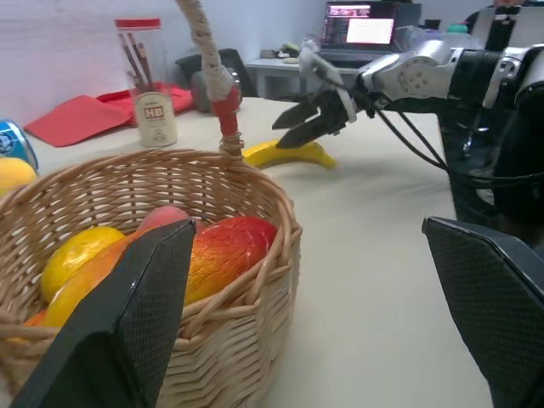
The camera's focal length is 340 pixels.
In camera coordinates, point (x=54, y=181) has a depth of 9.5 inches.
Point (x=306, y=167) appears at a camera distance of 19.0 inches.
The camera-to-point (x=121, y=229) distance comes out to 11.7 inches.
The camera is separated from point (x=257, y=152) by 18.3 inches.
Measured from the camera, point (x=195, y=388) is 6.3 inches away.
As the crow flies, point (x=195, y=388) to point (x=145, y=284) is 4.6 inches.
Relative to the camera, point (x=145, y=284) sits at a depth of 2.6 inches.
